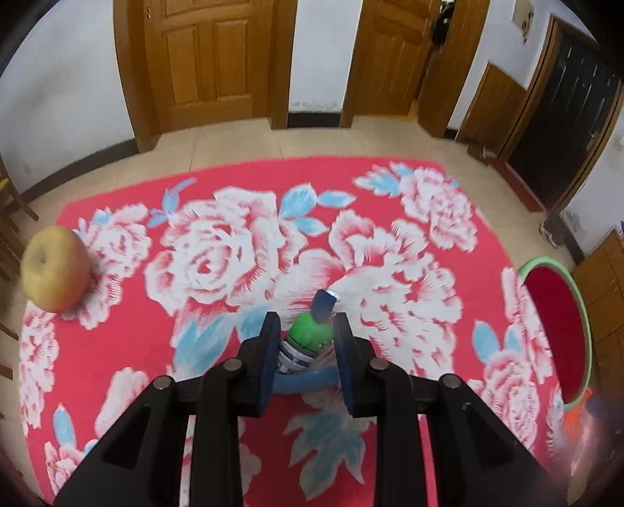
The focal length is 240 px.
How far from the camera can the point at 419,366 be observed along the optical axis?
14.0 cm

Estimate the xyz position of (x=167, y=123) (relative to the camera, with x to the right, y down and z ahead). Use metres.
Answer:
(-0.964, -0.913, 1.228)

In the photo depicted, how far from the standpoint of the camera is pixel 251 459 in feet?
0.32

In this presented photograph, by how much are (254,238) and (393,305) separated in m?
0.12

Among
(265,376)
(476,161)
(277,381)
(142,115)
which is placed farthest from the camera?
(476,161)

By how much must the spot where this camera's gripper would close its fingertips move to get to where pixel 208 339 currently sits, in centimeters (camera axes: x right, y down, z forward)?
(-6.4, 1.7, 0.7)

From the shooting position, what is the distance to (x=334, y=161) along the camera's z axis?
260 mm

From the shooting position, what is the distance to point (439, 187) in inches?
10.29

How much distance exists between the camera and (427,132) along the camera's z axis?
1704 millimetres

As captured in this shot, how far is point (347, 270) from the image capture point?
0.18m

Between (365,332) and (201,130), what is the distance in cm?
165.7

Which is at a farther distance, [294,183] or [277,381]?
[294,183]

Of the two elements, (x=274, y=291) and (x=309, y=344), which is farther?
(x=274, y=291)

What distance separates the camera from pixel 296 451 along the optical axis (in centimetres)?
10.4

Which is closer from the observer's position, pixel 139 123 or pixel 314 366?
pixel 314 366

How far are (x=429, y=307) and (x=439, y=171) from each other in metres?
0.22

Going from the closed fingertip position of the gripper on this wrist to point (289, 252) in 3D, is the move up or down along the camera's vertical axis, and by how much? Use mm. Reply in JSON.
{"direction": "up", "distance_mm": 39}

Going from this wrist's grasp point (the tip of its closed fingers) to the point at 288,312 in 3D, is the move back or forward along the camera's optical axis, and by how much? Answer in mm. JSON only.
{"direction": "forward", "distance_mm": 24}

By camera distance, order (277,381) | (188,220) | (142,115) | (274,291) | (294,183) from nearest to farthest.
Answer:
1. (277,381)
2. (274,291)
3. (188,220)
4. (294,183)
5. (142,115)

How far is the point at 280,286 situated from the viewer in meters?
0.17

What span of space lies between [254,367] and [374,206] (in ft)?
0.62

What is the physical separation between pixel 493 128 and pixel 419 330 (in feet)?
8.39

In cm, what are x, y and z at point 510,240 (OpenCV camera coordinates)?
(120.4, -10.8, 106.4)

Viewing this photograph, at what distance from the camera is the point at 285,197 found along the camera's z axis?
216 millimetres

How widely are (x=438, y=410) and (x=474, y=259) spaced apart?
0.634ft

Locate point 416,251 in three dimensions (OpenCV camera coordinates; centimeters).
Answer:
(9.4, -0.6, 19.7)

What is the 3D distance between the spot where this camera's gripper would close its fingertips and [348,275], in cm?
5.8
